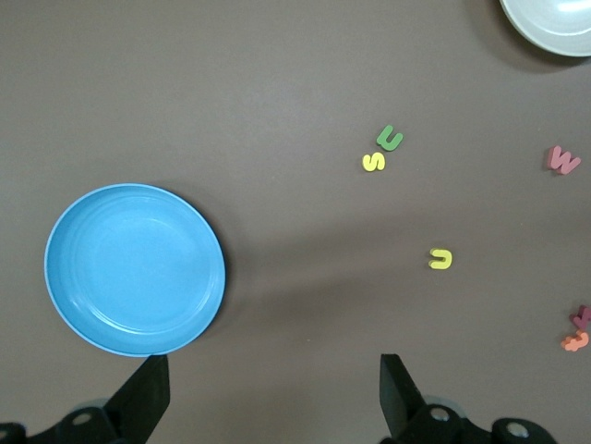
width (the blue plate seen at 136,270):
19.6cm
